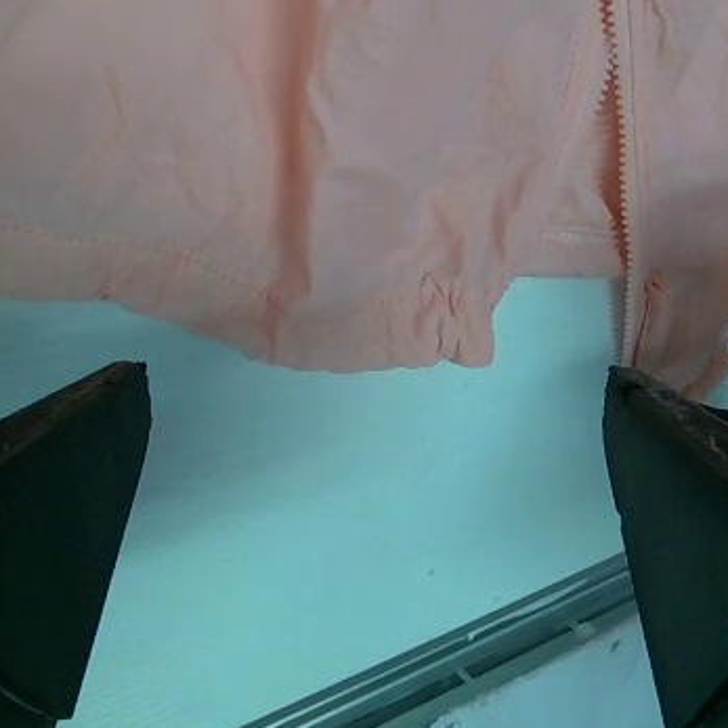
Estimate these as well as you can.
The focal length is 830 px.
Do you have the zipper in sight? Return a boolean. True
